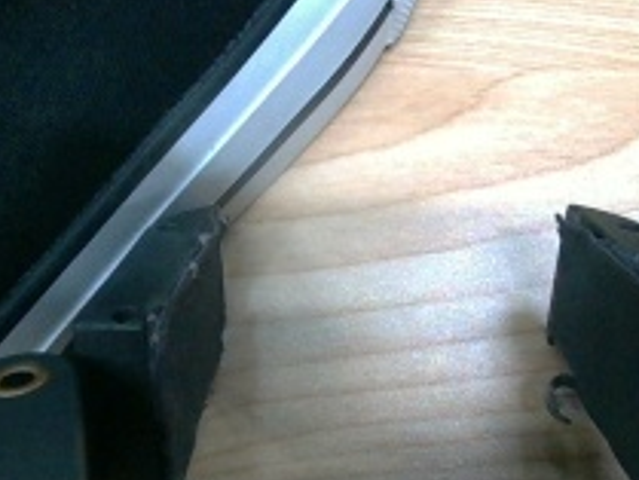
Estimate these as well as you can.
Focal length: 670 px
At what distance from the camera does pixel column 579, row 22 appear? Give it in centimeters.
That's 14.3 cm.
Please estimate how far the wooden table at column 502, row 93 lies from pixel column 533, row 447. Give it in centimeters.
Close to 6.9 cm.
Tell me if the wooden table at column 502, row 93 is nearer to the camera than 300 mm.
Yep.
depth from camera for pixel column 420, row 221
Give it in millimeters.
That's 119 mm.
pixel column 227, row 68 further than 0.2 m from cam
Nope.
